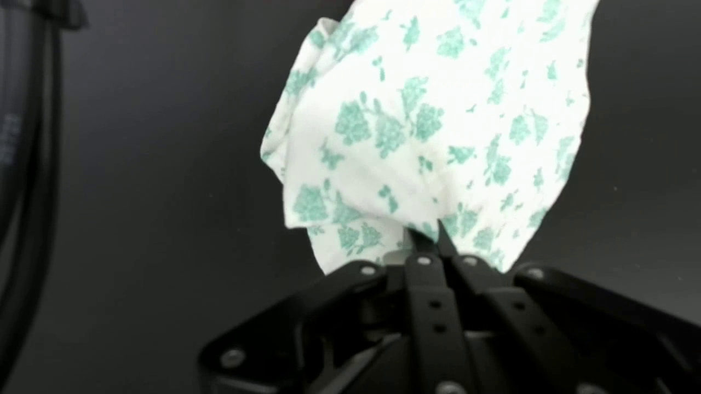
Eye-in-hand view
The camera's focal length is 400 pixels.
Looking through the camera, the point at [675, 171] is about 240 mm away.
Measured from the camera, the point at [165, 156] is 204 mm away.
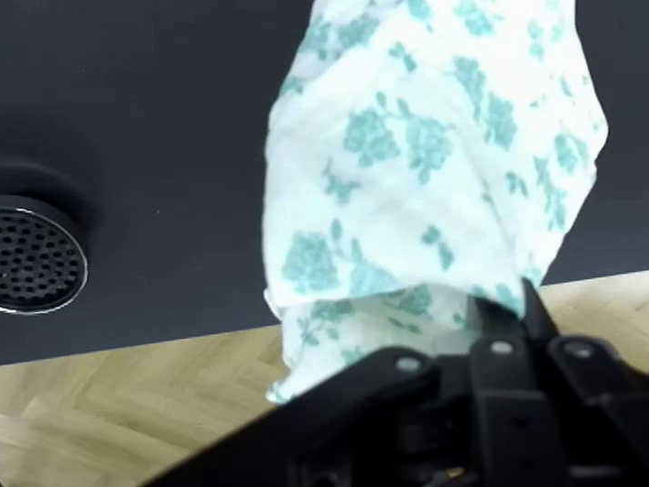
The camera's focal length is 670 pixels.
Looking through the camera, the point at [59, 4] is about 409 mm away.
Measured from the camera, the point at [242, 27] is 425 mm away.
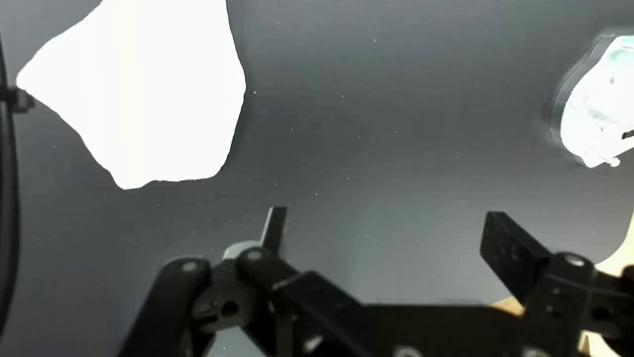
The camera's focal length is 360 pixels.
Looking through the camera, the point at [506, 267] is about 141 mm away.
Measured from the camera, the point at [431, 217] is 538 mm away.
